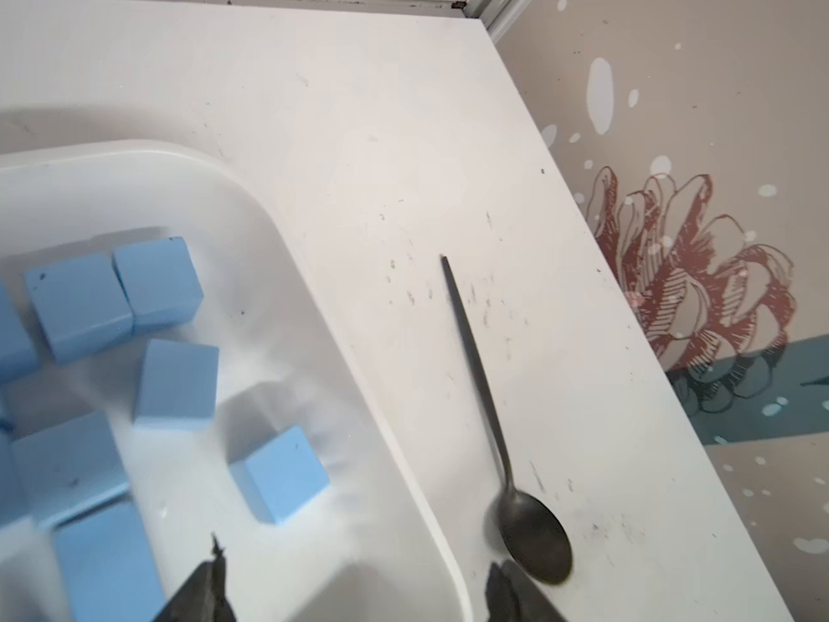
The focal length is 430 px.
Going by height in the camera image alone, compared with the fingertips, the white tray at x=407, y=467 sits higher.
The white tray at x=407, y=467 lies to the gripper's right.
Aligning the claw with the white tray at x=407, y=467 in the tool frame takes 0.9 in to the right and 1.5 in down.
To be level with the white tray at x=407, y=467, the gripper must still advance 2.9 in.
